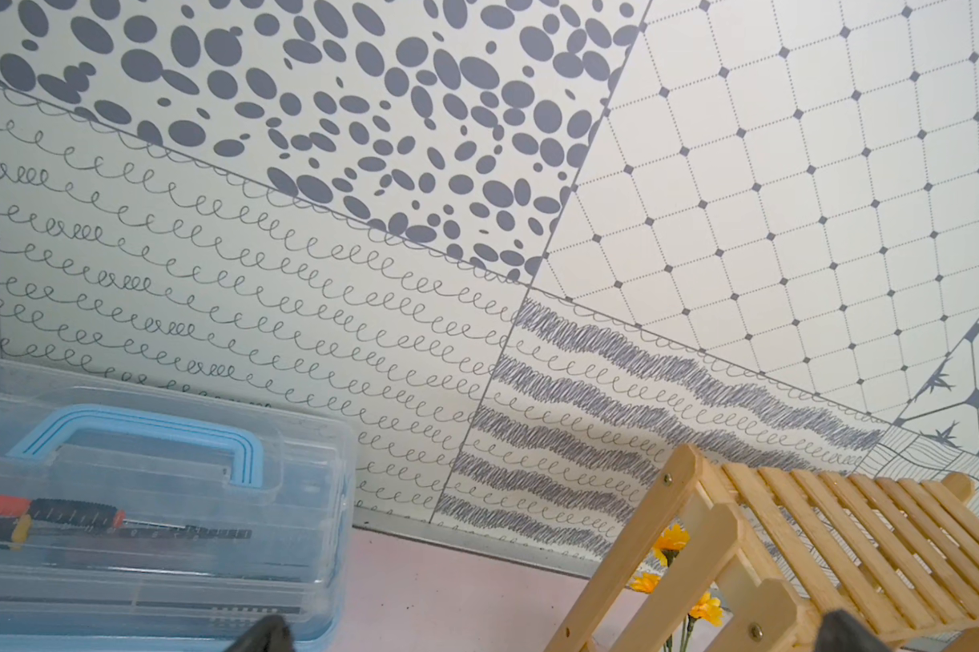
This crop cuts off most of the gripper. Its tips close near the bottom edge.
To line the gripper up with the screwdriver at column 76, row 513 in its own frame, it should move 29 cm to the left and 15 cm down.
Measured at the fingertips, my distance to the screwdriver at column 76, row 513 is 38 cm.
